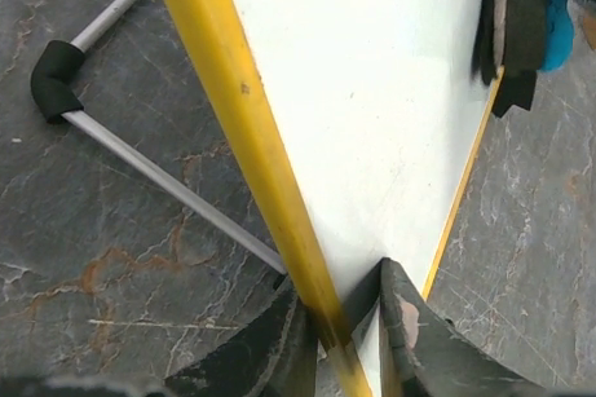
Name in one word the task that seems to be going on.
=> Grasping
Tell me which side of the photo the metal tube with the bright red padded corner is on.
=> The metal tube is on the left, but its padded corner is black, not red.
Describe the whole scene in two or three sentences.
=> Dark gripper fingers at the bottom of the view are around the lower end of a white panel with yellow edges. A thin metal tube with a black padded corner lies to the left, and something black and blue is at the top right. The floor beneath is grey and stone-like, with pale and rusty brown veins.
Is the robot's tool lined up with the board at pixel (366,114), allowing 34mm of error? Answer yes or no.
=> No
